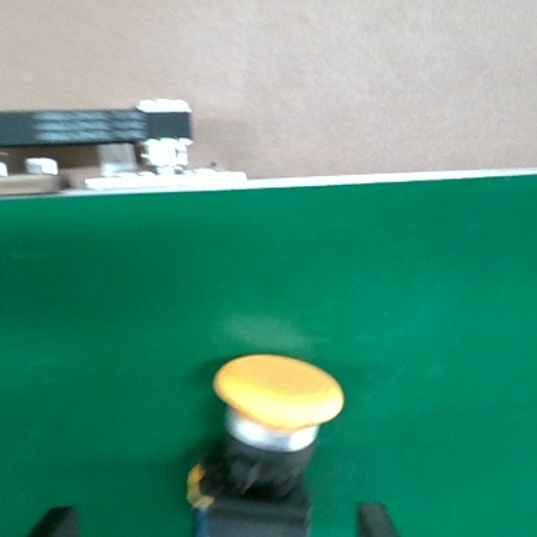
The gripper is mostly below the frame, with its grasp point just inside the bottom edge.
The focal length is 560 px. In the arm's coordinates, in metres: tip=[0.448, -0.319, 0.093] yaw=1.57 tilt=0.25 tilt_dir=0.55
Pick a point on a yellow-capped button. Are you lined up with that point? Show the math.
Yellow-capped button: pixel (271, 466)
Spot straight below the gripper: (215, 493)
Gap right in the image ≈ 0.018 m
Gap up in the image ≈ 0.010 m
Image right, in the arm's axes = (cos(yaw), sin(yaw)) = (cos(1.57), sin(1.57)) = (0.001, 1.000)
Image up, in the arm's axes = (-sin(yaw), cos(yaw)) = (-1.000, 0.001)
Move = gap right × image right + gap up × image up = 0.018 × (0.001, 1.000) + 0.010 × (-1.000, 0.001) = (-0.010, 0.018) m
New position = tip + move = (0.448, -0.319) + (-0.010, 0.018) = (0.438, -0.301) m
Length of the move = √((-0.010)² + 0.018²) = 0.021 m
Lined up (within 0.02 m)? 0.021 ≥ 0.02, so no
